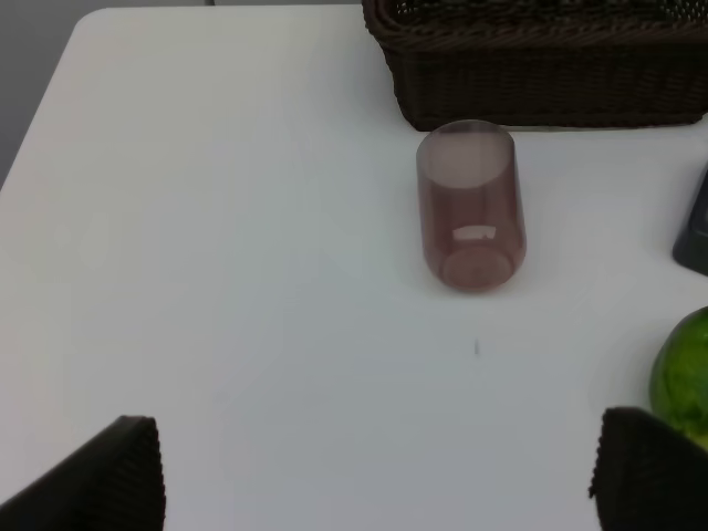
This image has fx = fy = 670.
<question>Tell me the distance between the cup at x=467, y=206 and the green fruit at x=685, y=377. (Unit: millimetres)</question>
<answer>I get 147 mm.</answer>
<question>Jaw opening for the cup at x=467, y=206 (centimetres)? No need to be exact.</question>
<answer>Looks like 6 cm.</answer>
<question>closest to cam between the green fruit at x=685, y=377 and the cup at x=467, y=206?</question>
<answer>It looks like the green fruit is nearer.</answer>
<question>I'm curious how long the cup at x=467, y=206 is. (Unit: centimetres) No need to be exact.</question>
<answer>I'd guess 11 cm.</answer>
